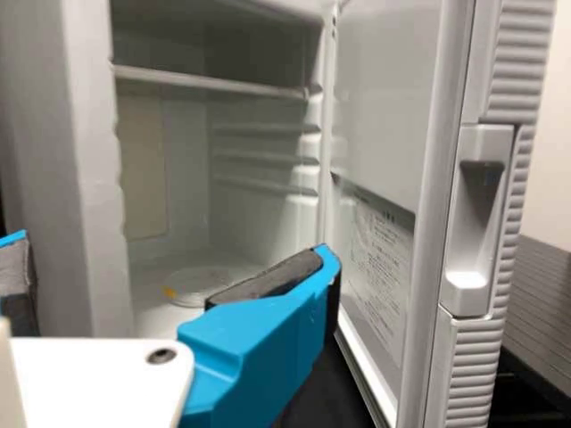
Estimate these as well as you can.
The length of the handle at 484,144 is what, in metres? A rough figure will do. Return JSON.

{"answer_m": 0.10}

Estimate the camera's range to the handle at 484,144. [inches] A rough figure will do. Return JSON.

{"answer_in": 7}

